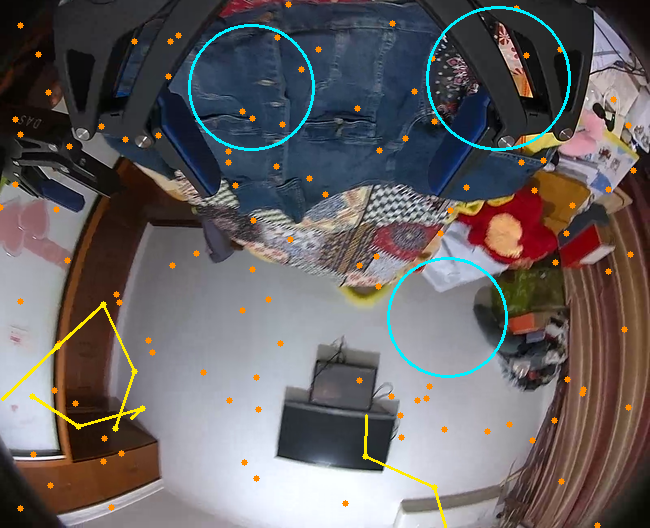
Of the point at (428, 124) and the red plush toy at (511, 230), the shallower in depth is the point at (428, 124).
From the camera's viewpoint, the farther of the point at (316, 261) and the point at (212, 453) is the point at (212, 453).
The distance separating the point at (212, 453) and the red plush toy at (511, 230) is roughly 2.2 m.
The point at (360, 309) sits 1.7 m from the camera.
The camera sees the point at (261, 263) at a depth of 1.9 m.
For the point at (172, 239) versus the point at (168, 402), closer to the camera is the point at (168, 402).
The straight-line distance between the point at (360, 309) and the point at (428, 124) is 1.4 m.
